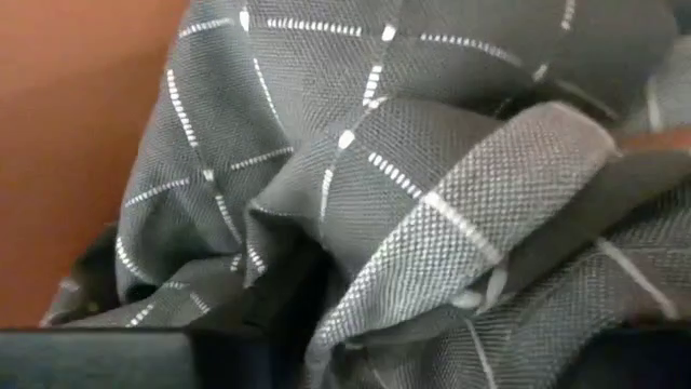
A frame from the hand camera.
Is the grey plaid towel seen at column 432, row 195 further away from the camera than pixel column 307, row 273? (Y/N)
N
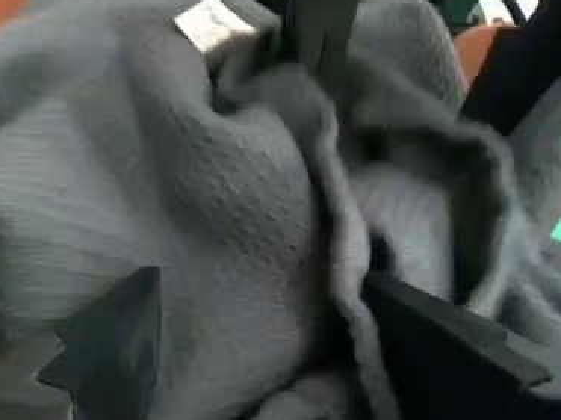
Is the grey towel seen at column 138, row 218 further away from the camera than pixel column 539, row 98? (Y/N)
N
